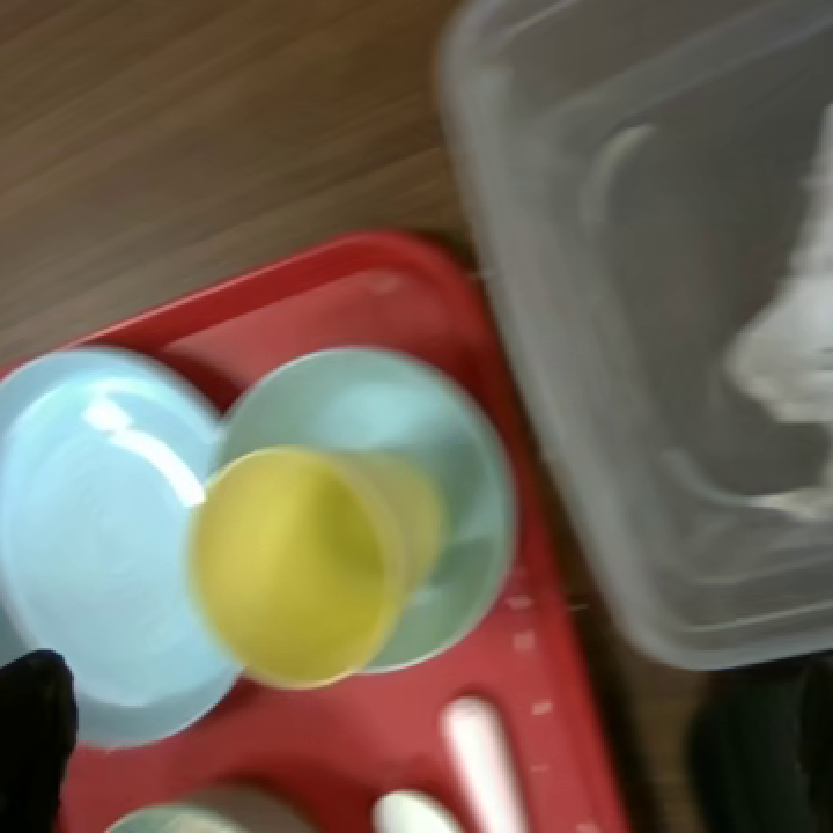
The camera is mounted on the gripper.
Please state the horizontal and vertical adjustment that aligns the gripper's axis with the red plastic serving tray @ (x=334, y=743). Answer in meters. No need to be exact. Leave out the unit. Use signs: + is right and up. -0.05, -0.20
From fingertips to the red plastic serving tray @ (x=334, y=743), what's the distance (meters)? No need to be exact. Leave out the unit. 0.27
